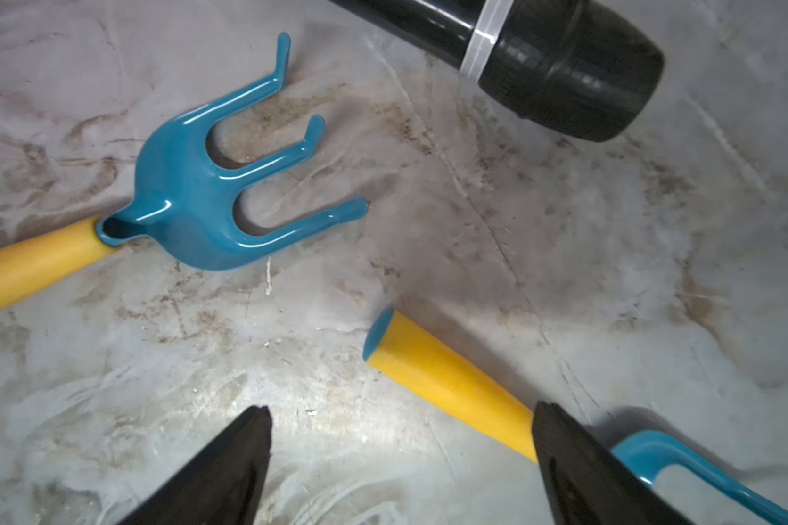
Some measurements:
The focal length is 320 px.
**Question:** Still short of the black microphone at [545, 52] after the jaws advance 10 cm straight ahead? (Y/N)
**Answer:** N.

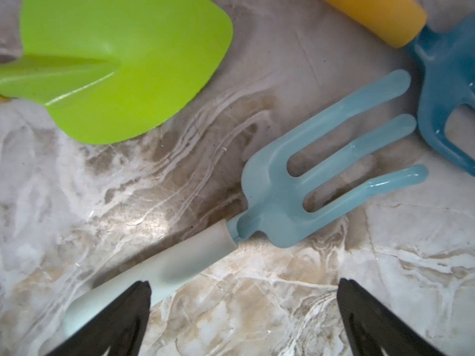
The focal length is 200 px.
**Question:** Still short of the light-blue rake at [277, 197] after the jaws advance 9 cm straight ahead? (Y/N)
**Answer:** N.

